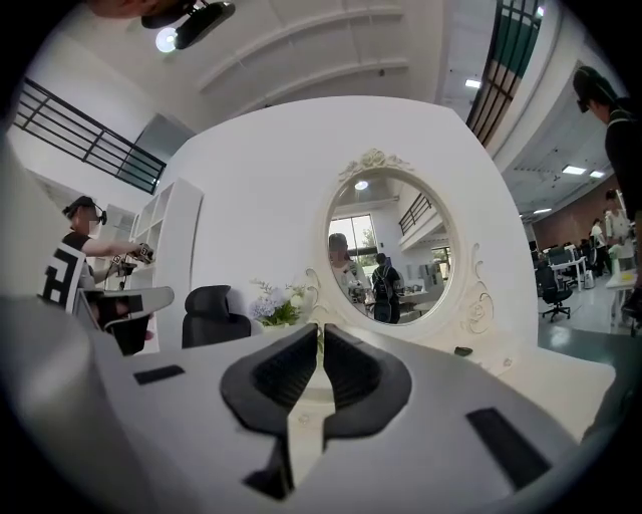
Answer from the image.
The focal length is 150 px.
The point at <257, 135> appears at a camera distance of 0.95m.
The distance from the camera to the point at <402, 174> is 0.53m.
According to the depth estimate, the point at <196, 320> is 0.65m from the camera.
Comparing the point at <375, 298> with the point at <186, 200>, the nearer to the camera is the point at <375, 298>.
